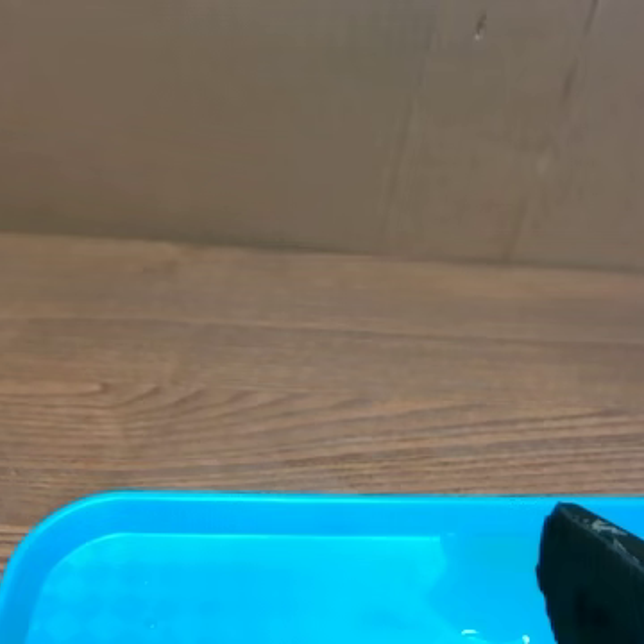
Sideways distance, fingertips to the tray at [147, 566]? [metres]
left: 0.054

How much more must the gripper move forward for its fingers to be level with the tray at [147, 566]? [metres] Digits only.
0.128

